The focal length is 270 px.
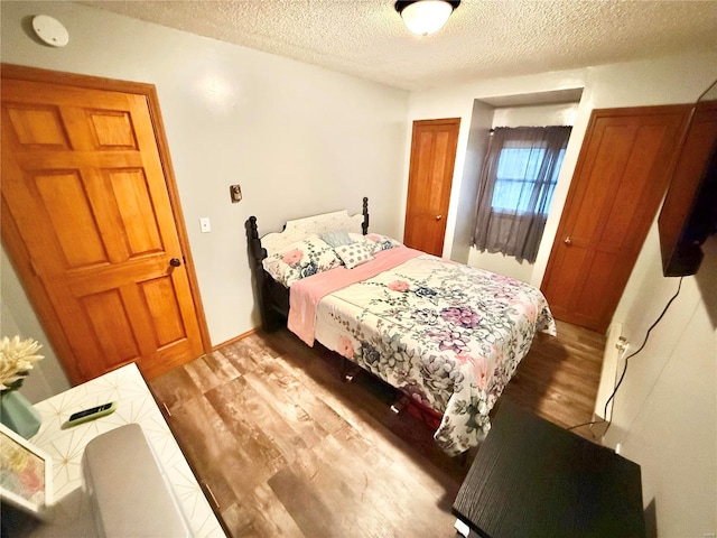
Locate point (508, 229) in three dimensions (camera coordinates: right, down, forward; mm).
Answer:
(1912, -508, 3398)

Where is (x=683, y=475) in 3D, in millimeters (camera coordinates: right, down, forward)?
(903, 574, 738)

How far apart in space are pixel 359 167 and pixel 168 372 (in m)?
2.72

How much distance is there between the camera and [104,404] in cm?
113

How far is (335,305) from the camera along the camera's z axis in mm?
1924

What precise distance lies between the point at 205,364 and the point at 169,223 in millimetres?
1176

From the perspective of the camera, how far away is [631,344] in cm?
175

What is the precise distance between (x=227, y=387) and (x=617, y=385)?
103 inches

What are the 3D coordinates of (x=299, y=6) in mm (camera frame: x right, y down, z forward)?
(-319, -1424, 1441)

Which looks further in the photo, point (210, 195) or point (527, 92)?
point (527, 92)

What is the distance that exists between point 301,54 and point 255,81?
1.44 feet

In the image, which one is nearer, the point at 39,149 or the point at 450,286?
the point at 39,149

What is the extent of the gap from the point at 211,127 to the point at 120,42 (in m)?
0.57

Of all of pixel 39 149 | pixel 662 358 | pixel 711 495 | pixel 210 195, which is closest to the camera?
pixel 711 495

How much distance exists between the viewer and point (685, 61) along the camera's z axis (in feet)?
6.31

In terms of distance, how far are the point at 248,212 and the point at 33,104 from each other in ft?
4.04

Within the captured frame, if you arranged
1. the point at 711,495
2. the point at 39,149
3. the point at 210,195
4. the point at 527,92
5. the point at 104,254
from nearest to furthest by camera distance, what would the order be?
the point at 711,495 < the point at 39,149 < the point at 104,254 < the point at 210,195 < the point at 527,92

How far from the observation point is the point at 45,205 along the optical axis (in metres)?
1.46

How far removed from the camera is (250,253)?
2.42 meters

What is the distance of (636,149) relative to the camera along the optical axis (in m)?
2.23

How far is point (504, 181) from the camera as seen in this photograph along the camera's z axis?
327 centimetres

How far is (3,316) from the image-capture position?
1.39 m

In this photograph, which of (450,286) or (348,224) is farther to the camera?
(348,224)
